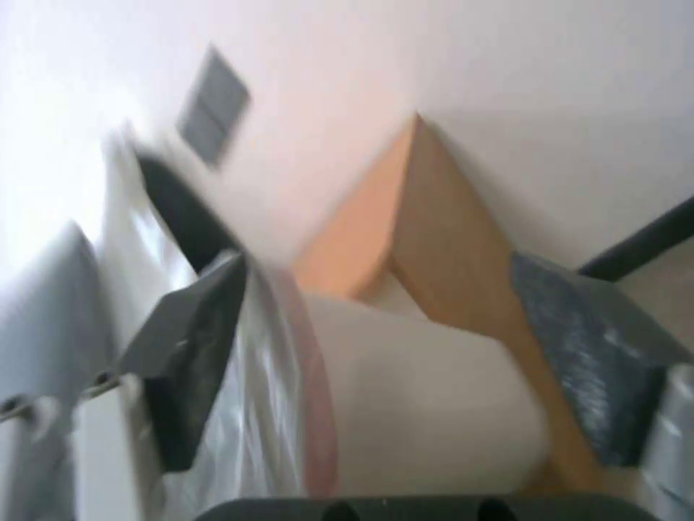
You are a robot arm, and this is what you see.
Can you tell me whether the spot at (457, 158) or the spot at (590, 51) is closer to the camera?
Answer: The spot at (590, 51).
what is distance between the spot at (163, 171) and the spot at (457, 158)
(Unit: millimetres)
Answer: Around 626 mm.
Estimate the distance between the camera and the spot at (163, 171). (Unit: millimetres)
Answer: Around 779 mm.
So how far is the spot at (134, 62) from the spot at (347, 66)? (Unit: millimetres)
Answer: Around 432 mm.
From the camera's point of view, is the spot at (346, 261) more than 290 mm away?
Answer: Yep.
